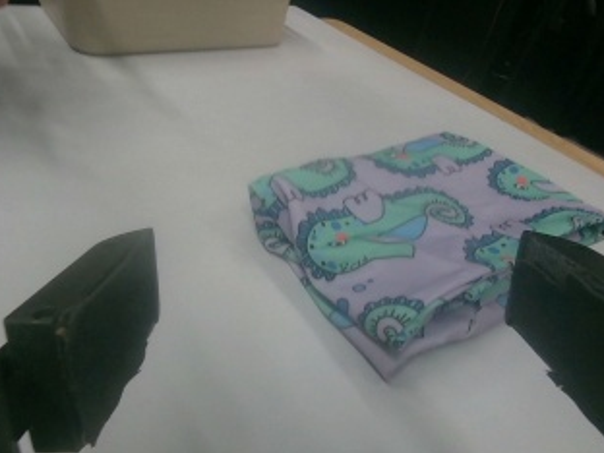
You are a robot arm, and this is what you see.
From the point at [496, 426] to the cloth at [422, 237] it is 10 cm.
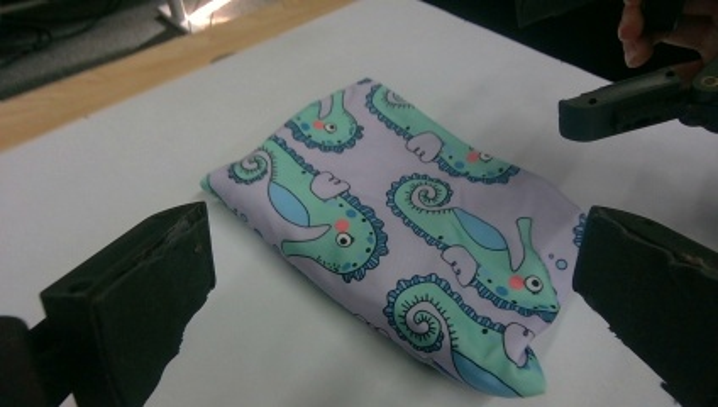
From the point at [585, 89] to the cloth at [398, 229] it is 31 cm.
